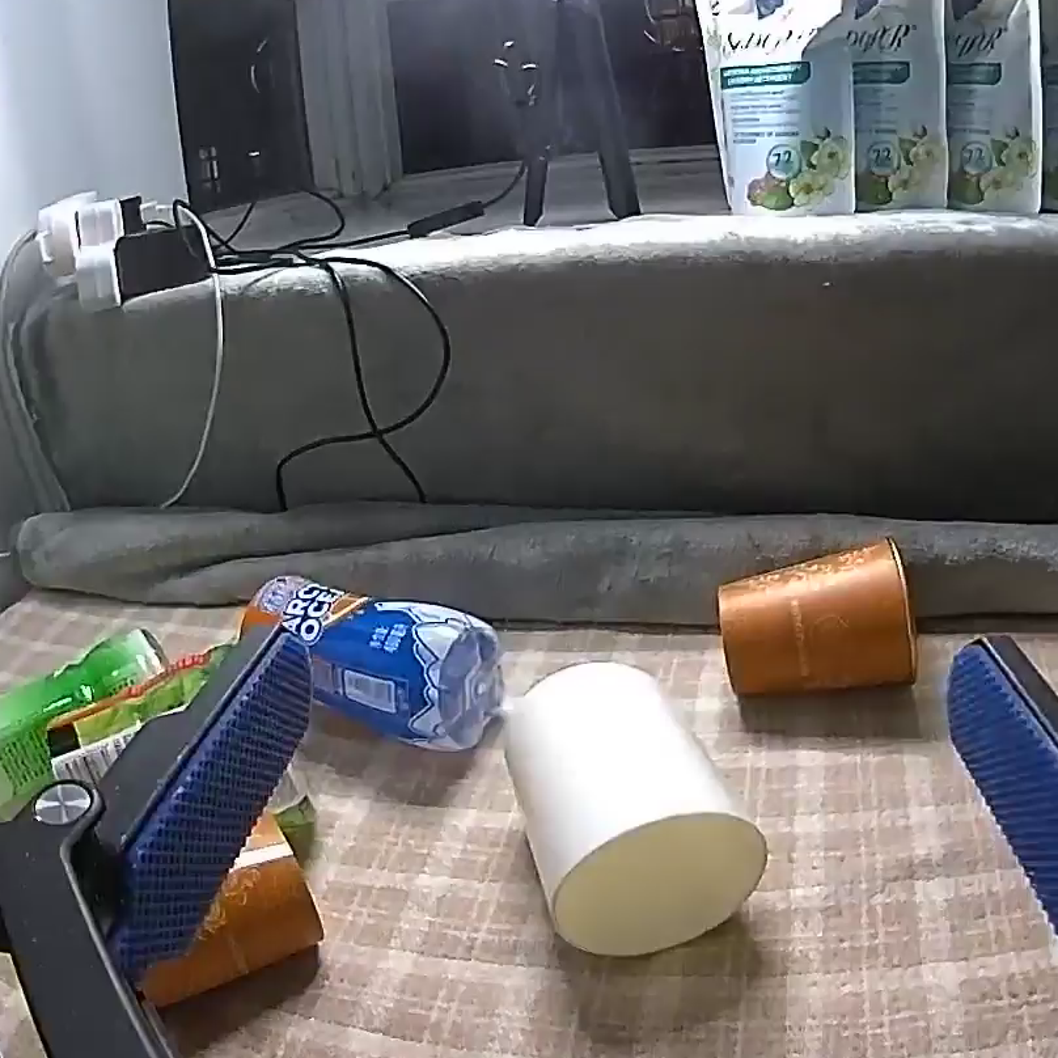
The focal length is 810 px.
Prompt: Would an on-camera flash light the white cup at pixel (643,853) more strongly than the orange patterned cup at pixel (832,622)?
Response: Yes.

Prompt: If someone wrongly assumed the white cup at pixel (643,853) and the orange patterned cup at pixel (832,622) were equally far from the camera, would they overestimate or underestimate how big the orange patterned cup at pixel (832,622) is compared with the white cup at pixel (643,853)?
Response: Underestimate.

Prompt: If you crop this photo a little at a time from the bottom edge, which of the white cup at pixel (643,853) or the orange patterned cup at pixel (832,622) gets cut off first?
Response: The white cup.

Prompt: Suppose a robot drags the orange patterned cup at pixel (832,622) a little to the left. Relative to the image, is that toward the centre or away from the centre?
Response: Toward the centre.

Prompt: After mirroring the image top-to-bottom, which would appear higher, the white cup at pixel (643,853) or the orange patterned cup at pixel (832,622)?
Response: The white cup.

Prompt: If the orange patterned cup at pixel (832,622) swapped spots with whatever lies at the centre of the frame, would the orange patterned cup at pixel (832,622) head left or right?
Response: Left.

